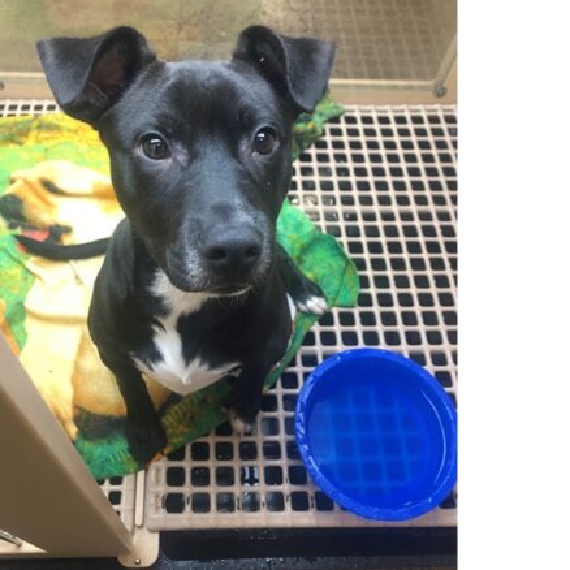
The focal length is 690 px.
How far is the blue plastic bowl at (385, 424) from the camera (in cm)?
65.1
